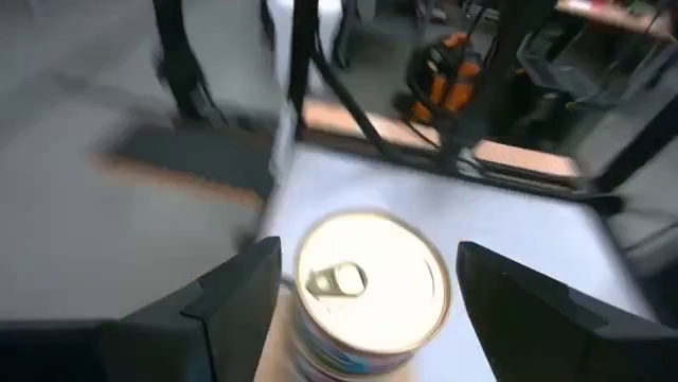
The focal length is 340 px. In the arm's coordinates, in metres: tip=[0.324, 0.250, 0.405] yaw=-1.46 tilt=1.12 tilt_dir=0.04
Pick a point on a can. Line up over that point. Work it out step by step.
Can: pixel (373, 282)
Going straight down, the gripper lands at: (341, 334)
Error right in the image ≈ 0.016 m
Error up in the image ≈ 0.026 m
Image right, in the arm's axes = (cos(yaw), sin(yaw)) = (cos(-1.46), sin(-1.46)) = (0.111, -0.994)
Image up, in the arm's axes = (-sin(yaw), cos(yaw)) = (0.994, 0.111)
Move = error right × image right + error up × image up = 0.016 × (0.111, -0.994) + 0.026 × (0.994, 0.111) = (0.028, -0.013) m
New position = tip + move = (0.324, 0.250) + (0.028, -0.013) = (0.352, 0.237) m
Distance to move = √(0.028² + (-0.013)²) = 0.031 m
Lined up before the move (within 0.02 m)? 0.031 ≥ 0.02, so no
